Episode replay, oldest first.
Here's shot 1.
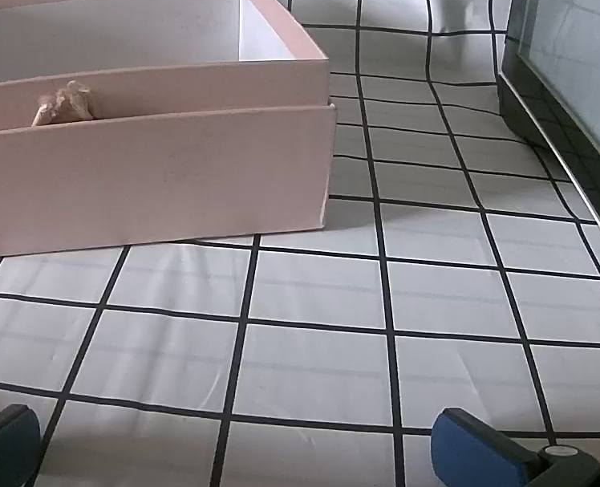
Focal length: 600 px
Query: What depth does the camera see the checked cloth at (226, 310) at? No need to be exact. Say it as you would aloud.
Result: one hundred eighty-six millimetres
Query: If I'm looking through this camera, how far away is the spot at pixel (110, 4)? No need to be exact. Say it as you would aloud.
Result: three hundred twenty-six millimetres
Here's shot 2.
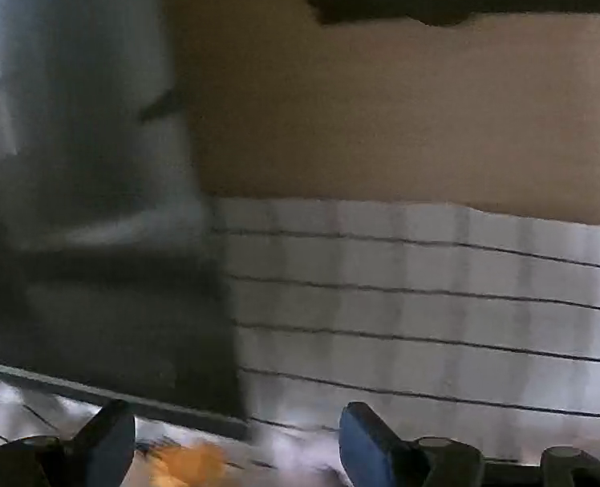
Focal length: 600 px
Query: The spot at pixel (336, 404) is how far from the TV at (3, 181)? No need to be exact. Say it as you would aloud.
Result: two hundred seventy-one millimetres
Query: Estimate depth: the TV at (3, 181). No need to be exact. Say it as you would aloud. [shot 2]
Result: three hundred forty-eight millimetres
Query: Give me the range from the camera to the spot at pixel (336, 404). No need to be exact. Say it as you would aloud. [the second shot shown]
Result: four hundred seven millimetres
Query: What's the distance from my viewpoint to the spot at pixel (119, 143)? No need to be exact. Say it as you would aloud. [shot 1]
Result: one hundred eighty-five millimetres
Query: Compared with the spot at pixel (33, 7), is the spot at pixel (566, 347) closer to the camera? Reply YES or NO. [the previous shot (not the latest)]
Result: YES
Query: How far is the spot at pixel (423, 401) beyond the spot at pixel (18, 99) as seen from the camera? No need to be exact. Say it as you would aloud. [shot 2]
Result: seventy-three millimetres
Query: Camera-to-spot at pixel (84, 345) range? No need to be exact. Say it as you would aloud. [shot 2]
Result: three hundred eighty-five millimetres
